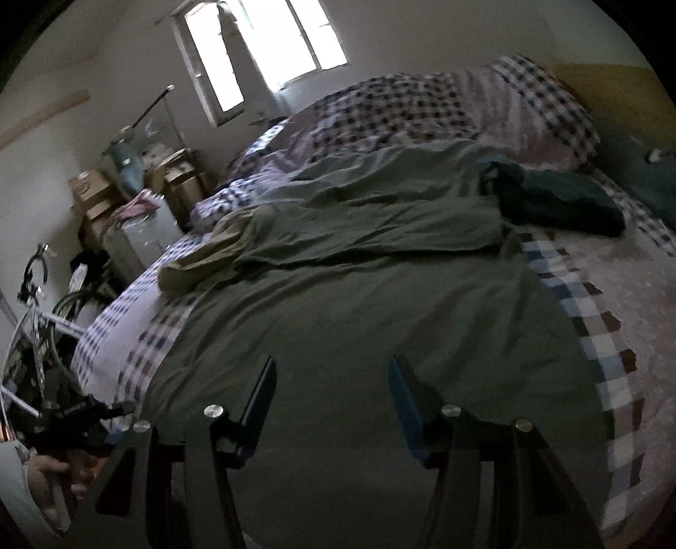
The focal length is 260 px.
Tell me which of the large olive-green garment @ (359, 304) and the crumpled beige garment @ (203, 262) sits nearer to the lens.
The large olive-green garment.
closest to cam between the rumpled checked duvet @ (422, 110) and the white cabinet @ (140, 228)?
The rumpled checked duvet.
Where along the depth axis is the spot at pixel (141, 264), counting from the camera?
1.155 m.
